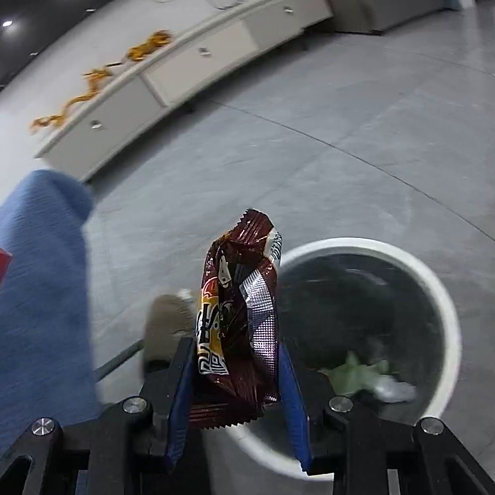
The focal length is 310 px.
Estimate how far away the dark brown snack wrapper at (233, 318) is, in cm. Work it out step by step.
Real size ≈ 3.1 cm
Endpoints: (198, 316), (277, 321)
Size in the image = √((277 − 198)² + (321 − 316)²) = 79 px
Depth = focal length × real size / size in the image = 310 × 3.1 / 79 = 12.2 cm
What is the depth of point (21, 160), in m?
1.378
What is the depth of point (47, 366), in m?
0.243
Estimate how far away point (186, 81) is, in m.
1.335
